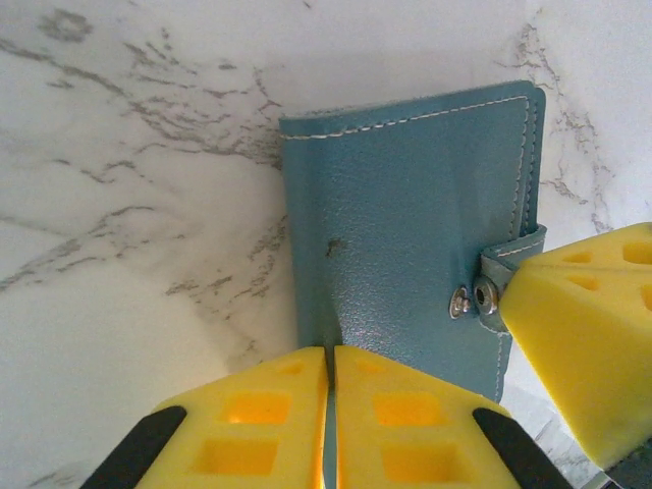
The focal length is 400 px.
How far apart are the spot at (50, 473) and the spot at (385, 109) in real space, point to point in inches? About 3.6 inches, straight-line.
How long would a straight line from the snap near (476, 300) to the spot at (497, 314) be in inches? Estimated: 0.3 inches.
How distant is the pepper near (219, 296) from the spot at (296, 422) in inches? This photo doesn't show any pepper.
